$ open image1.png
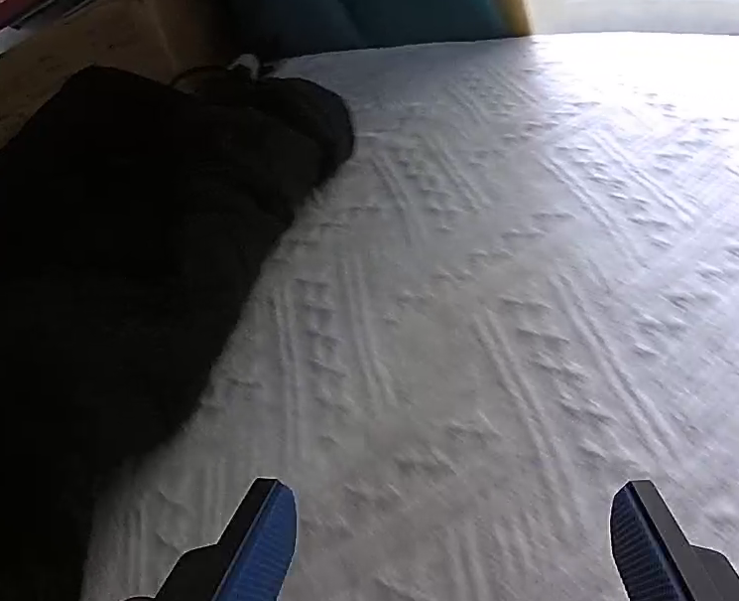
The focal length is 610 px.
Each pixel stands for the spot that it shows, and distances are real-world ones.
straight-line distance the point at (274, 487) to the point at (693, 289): 6.0 in.
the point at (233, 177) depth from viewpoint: 10.5 in.
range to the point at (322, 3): 19.0 in.
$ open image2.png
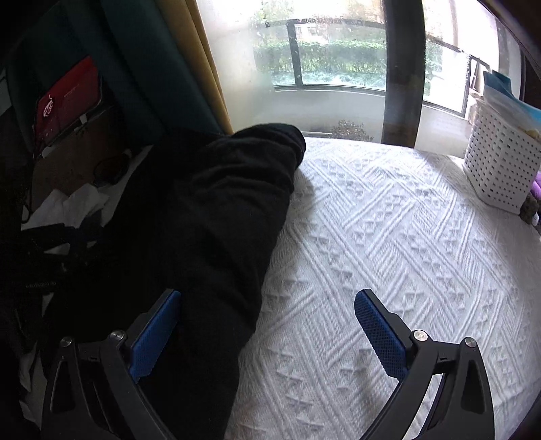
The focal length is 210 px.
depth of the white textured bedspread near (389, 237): 6.5 in.
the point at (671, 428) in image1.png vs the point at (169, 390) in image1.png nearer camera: The point at (671, 428) in image1.png.
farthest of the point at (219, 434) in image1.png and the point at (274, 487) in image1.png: The point at (219, 434) in image1.png.
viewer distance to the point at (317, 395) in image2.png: 3.8 in.
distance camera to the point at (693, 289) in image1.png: 7.3 in.
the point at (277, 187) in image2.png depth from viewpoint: 6.6 in.
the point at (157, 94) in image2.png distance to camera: 10.9 in.
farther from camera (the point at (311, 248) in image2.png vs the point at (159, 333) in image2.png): The point at (311, 248) in image2.png.
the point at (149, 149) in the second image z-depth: 14.8 in.
